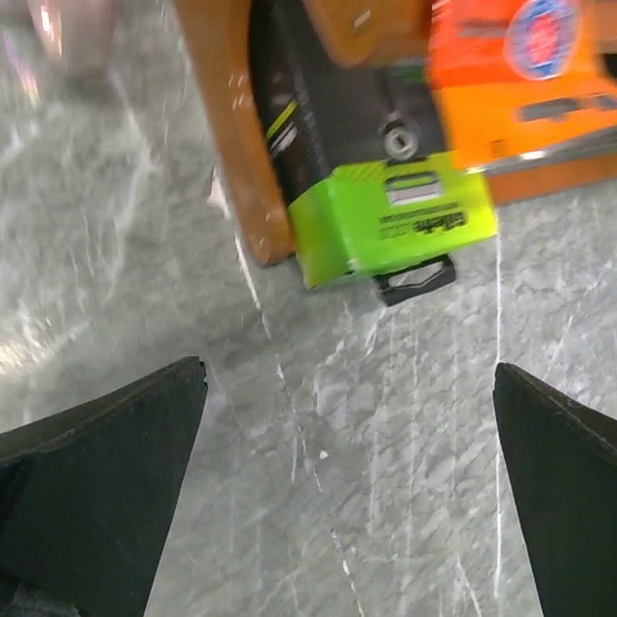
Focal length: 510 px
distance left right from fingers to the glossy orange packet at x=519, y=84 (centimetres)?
Maybe 5.1 cm to the right.
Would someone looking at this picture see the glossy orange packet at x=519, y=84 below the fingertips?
No.
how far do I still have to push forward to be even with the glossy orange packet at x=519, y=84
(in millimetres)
Roughly 68 mm ahead of the tips.
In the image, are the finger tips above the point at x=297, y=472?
Yes.
